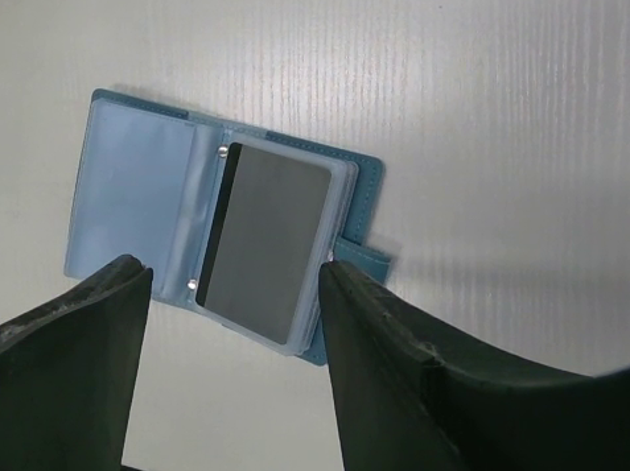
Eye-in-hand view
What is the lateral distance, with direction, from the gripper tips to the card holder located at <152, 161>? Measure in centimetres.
Left 4.2cm.
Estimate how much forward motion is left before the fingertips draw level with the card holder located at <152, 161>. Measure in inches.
Approximately 4.0in.
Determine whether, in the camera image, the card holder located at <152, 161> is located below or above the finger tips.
Above.
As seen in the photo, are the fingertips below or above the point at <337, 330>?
Above.
